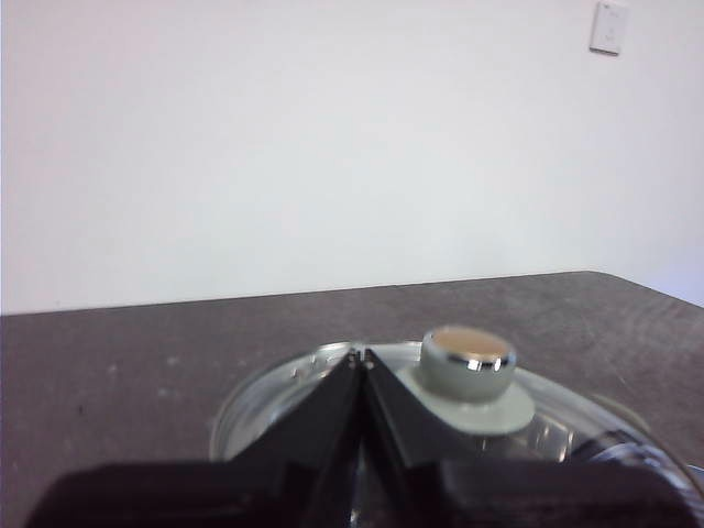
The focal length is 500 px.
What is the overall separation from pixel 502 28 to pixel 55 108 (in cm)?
73.5

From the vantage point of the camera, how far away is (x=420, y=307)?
0.854 metres

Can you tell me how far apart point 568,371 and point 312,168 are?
1.636ft

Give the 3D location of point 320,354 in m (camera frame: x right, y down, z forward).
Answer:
(-0.027, 0.062, 0.342)

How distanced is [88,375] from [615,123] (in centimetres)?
109.6

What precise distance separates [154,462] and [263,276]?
0.448m

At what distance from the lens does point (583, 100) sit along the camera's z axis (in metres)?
1.033

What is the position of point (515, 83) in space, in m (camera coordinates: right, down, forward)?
(0.295, -0.345, 0.953)

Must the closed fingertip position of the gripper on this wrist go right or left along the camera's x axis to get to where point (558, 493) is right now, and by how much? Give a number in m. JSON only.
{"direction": "right", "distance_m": 0.021}

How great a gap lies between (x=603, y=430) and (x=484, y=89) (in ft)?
2.499

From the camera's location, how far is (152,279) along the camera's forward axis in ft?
2.553

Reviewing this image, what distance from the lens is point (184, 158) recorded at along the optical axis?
29.49 inches

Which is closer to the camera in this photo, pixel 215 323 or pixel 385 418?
pixel 385 418

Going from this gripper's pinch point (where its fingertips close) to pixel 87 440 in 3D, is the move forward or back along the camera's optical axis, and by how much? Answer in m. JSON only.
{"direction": "forward", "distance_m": 0.323}

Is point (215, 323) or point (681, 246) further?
point (681, 246)

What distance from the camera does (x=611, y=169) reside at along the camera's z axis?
1131 millimetres

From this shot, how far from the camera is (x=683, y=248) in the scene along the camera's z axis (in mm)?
1337

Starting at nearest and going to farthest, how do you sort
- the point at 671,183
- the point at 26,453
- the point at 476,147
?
1. the point at 26,453
2. the point at 476,147
3. the point at 671,183

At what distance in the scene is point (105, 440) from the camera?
457mm

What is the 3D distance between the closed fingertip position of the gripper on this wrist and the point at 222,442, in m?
0.149

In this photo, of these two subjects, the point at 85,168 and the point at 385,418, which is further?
the point at 85,168

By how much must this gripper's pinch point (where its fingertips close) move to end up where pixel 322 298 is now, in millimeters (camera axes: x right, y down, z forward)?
(-64, 32, 724)

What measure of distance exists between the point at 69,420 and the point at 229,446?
317 millimetres

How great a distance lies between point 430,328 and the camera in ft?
2.532

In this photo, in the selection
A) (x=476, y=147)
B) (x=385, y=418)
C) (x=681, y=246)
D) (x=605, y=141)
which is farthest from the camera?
(x=681, y=246)

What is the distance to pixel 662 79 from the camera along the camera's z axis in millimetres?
1101

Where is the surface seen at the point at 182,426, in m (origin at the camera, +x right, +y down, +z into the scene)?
(-0.172, 0.157, 0.486)
